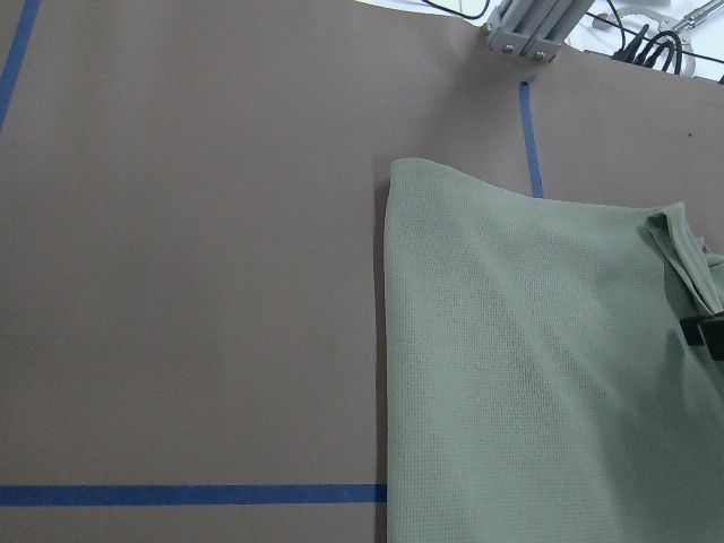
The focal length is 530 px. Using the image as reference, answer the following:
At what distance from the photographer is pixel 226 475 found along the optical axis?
29.2cm

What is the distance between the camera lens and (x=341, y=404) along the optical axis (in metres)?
0.323

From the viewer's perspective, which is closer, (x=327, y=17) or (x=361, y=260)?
(x=361, y=260)

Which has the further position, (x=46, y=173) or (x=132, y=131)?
(x=132, y=131)

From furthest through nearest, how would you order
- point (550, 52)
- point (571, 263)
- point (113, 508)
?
point (550, 52), point (571, 263), point (113, 508)

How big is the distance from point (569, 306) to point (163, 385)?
288mm

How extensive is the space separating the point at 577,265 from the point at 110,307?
0.334m

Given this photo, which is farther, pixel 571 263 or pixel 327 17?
pixel 327 17

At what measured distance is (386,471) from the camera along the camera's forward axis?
315 millimetres

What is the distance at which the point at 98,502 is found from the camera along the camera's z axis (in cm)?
27.3

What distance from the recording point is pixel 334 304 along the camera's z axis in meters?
0.347

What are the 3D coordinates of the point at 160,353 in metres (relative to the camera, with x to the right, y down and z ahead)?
(-0.118, 0.046, 0.308)

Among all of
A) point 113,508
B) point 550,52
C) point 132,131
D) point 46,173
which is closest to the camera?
point 113,508

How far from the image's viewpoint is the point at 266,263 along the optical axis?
1.135ft

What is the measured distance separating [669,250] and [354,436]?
315 mm

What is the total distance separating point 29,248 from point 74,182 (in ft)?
0.163

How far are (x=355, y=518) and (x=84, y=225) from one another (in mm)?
239

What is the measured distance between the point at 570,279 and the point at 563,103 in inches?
7.06

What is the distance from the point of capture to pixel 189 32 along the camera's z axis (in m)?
0.400

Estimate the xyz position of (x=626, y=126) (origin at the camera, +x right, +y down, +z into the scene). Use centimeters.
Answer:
(24.7, -13.9, 49.2)

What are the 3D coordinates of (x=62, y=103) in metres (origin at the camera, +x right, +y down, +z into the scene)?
(-0.200, -0.114, 0.350)

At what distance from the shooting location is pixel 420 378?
0.340m

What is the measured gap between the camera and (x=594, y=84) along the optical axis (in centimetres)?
50.3
